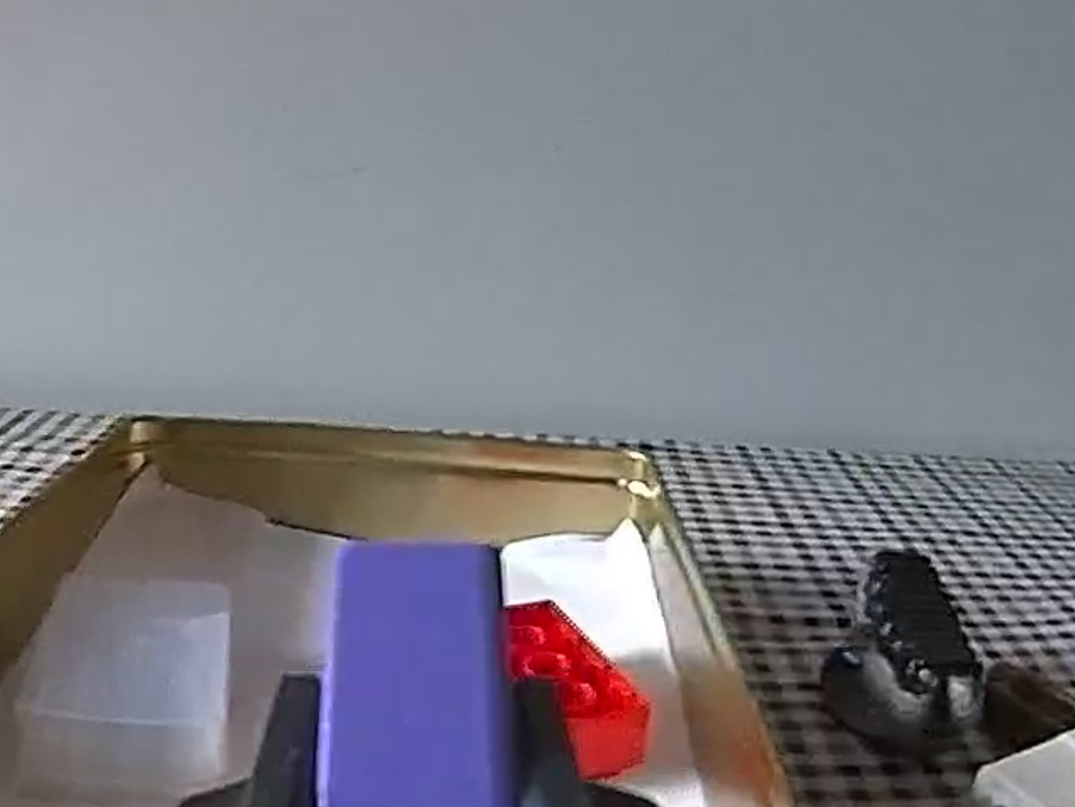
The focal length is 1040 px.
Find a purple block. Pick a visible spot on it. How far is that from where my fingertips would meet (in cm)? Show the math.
Where the fingertips would meet: at (409, 714), depth ≈ 13.1 cm
Purple block: at (418, 729), depth ≈ 9.8 cm
Forward = object depth − fingertip depth = 9.8 − 13.1 = -3.3 cm
Right of the fingertips ≈ 0.1 cm
Down from the fingertips ≈ -0.7 cm
Total distance = √(forward² + right² + down²) = √((-3.3)² + 0.1² + (-0.7)²) = 3.4 cm
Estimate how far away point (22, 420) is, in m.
0.518
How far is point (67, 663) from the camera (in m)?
0.243
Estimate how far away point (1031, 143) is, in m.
0.499
